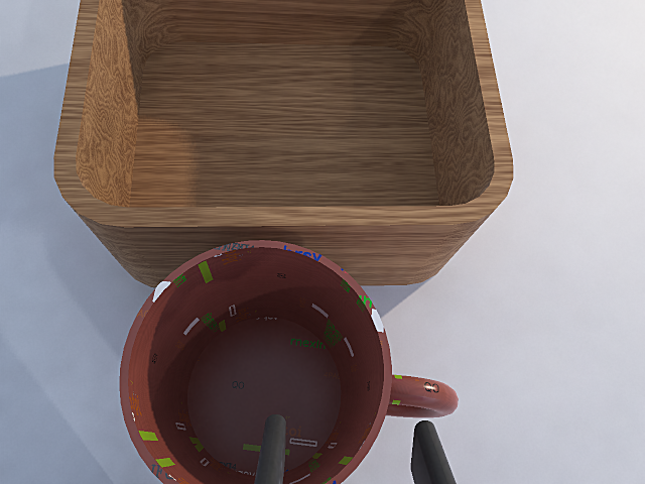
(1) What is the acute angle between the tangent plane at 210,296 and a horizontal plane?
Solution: 88 degrees
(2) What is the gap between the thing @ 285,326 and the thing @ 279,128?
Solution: 0.3 in
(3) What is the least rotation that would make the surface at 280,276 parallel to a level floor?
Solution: 89 degrees
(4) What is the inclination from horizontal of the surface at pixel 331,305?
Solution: 88 degrees
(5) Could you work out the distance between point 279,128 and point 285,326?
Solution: 4.3 in
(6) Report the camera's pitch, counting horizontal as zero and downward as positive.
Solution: 68 degrees
